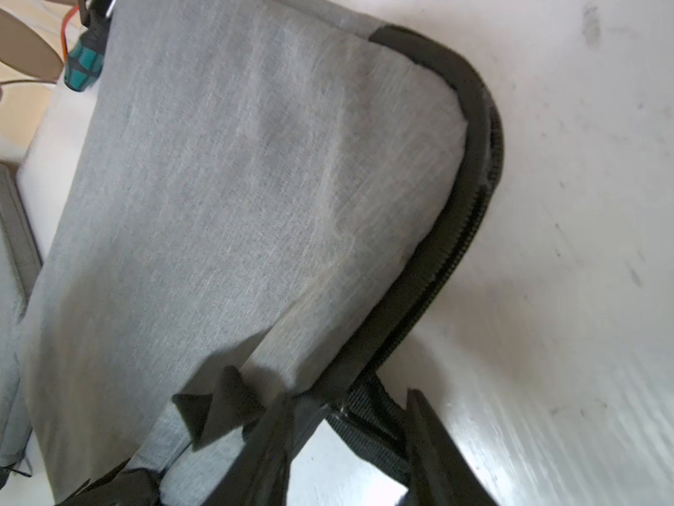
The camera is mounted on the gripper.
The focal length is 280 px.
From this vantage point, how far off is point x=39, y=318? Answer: 28.4 cm
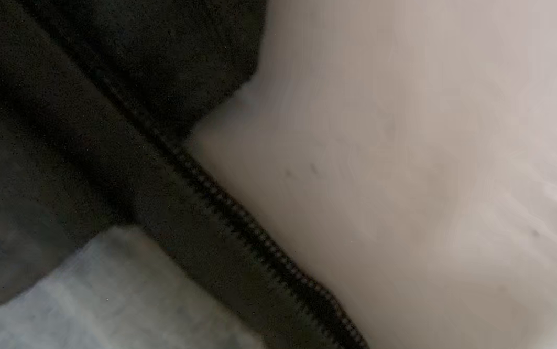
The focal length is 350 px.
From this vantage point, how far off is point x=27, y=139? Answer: 8.1 cm
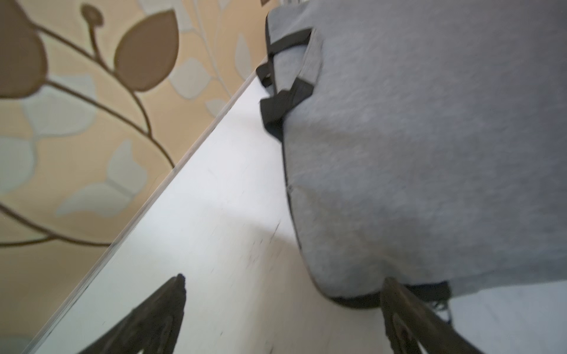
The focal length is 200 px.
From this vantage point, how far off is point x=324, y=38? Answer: 24.1 cm
